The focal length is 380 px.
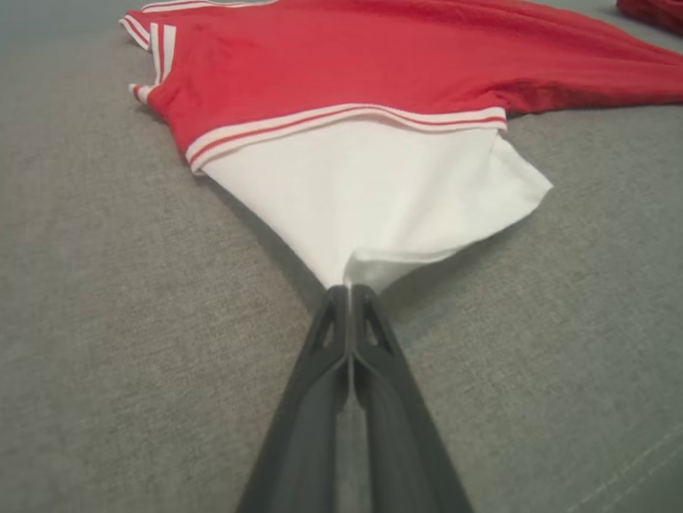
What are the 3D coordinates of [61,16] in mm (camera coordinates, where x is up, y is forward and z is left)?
(347, 541, 406)

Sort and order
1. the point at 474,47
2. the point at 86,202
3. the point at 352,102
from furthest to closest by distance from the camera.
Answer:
the point at 474,47
the point at 352,102
the point at 86,202

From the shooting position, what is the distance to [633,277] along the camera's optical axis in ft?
0.532

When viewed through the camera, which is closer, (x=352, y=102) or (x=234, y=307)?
(x=234, y=307)

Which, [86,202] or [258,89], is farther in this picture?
[258,89]

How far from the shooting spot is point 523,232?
16.8cm

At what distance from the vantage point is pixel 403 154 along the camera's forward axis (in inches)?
6.82

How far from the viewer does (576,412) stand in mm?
131

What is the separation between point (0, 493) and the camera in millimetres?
104

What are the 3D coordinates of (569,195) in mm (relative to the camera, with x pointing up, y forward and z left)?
(30, 184, -112)

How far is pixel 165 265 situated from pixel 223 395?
2.15 inches

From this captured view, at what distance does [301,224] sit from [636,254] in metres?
0.152

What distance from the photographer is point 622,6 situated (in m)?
0.406

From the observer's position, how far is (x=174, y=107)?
0.652ft

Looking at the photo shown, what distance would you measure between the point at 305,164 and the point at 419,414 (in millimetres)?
123

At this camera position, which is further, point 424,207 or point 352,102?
point 352,102

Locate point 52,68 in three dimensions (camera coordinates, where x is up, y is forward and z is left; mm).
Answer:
(126, 253, 194)

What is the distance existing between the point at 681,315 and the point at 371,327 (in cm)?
15.5

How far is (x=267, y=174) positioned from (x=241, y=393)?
86 mm

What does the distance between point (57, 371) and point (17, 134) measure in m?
0.147

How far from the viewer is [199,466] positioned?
0.112 m

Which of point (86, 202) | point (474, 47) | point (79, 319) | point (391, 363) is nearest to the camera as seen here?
point (391, 363)

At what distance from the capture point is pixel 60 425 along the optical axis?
114 millimetres
